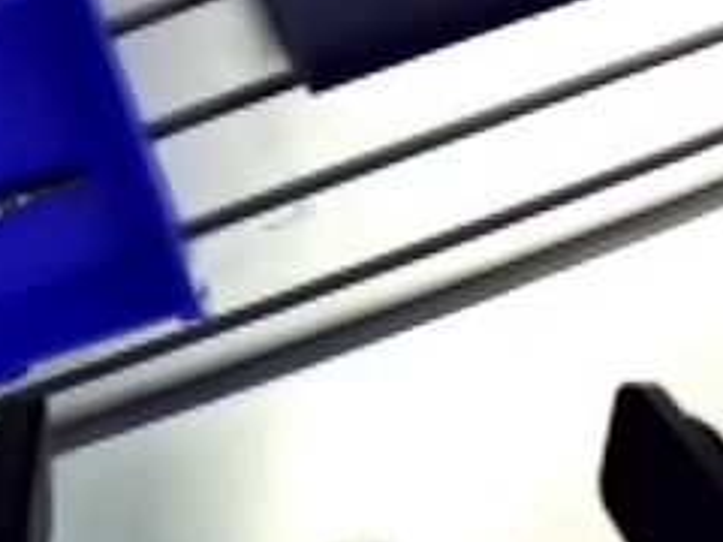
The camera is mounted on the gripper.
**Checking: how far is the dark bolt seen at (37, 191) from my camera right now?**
It's roughly 0.492 m from the lens.

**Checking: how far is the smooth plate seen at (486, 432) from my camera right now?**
It's roughly 0.584 m from the lens.

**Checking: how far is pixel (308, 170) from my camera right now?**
It's roughly 0.524 m from the lens.

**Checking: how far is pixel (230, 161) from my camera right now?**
It's roughly 0.515 m from the lens.

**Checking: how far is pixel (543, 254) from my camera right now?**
It's roughly 0.562 m from the lens.

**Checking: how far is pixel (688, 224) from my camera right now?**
It's roughly 0.558 m from the lens.

